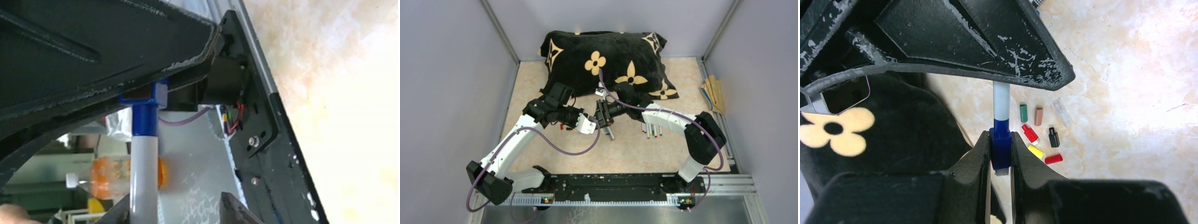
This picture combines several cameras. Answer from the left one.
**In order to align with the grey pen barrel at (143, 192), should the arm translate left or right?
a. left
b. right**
a

